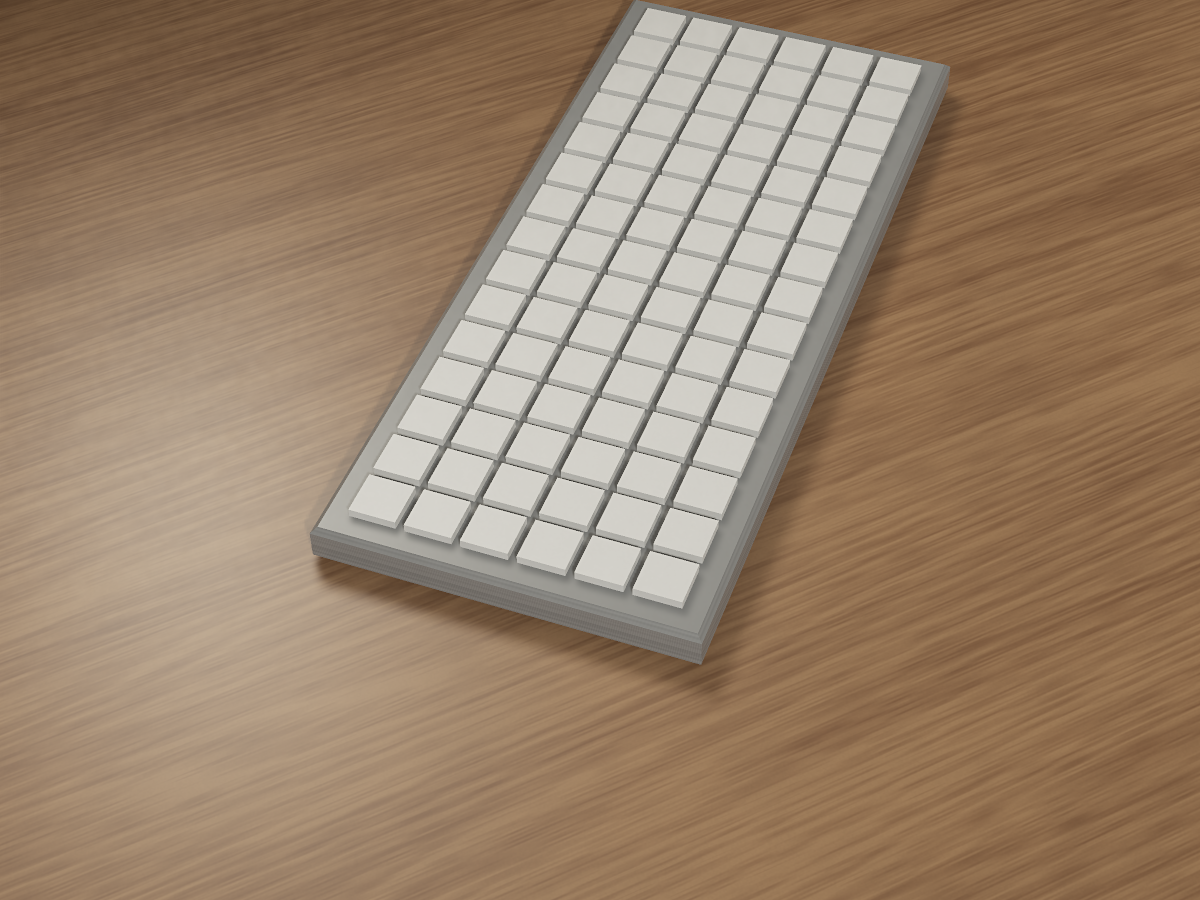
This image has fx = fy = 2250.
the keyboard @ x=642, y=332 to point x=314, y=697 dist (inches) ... 6.8
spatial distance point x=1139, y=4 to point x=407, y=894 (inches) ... 19.6
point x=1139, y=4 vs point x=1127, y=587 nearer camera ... point x=1127, y=587
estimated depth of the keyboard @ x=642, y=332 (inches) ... 30.0
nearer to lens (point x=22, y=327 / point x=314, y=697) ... point x=314, y=697
